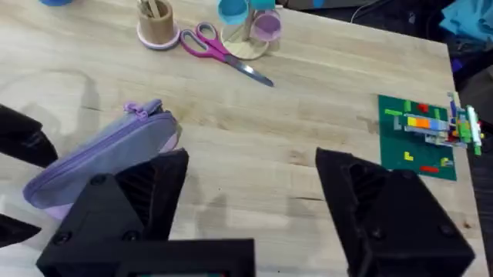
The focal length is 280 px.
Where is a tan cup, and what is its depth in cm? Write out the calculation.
Position in the image: (156, 27)
Edge pixels: (140, 24), (172, 20)
Apparent size = √((172 − 140)² + (24 − 20)²) = 32 px
Actual size ≈ 5.6 cm
Distance from the camera = focal length × actual size ÷ apparent size = 280 × 5.6 ÷ 32 = 49.0 cm
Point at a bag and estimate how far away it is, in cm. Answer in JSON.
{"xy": [141, 135], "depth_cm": 39.1}
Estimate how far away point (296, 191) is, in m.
0.498
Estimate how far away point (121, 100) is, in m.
0.499
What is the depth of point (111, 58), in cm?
52.3
